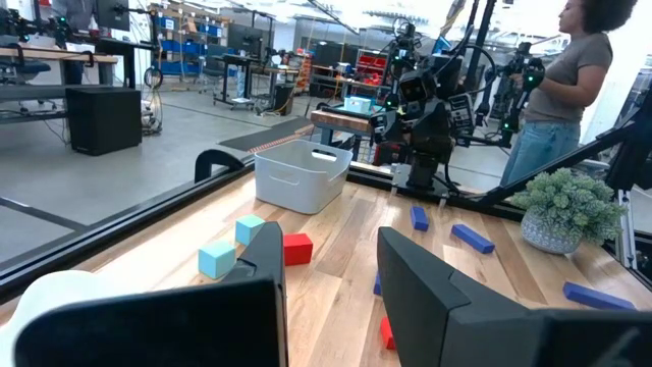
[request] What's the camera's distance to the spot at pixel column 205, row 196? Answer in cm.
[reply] 56.9 cm
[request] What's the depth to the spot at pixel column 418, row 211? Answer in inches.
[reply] 24.9 in
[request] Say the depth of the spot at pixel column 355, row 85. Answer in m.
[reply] 4.080 m
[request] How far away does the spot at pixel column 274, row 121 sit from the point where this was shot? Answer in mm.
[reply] 4592 mm
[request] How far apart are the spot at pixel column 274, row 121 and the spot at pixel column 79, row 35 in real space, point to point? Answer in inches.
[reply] 91.5 in
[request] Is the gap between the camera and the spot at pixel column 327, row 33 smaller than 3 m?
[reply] no
